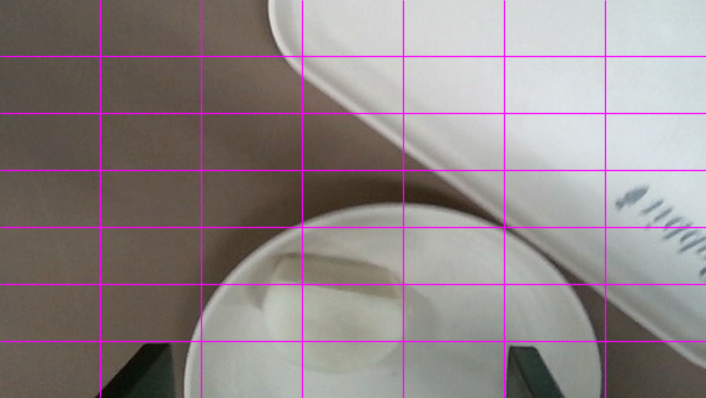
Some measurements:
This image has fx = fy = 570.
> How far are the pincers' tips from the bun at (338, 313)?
roughly 0.101 metres
